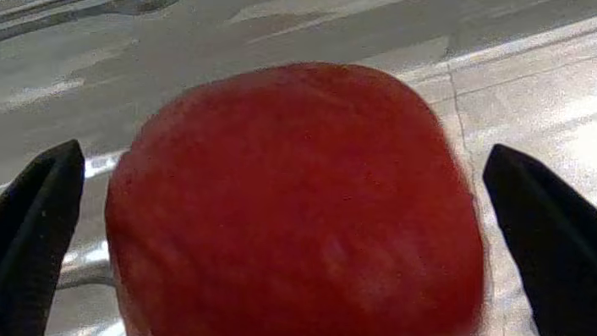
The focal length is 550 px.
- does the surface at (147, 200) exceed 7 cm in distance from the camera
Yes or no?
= Yes.
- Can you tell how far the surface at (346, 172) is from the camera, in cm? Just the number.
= 8.4
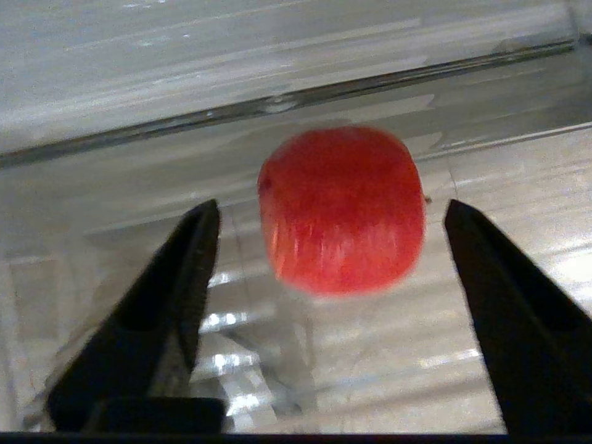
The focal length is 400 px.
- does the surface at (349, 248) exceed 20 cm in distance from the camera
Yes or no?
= No.
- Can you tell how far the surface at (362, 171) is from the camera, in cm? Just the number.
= 14.2
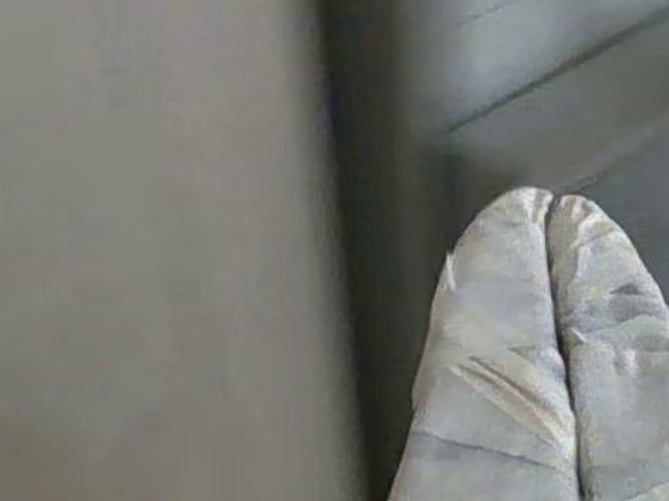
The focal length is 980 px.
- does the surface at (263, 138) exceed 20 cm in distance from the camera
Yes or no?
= Yes.
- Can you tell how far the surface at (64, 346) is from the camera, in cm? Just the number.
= 34.4
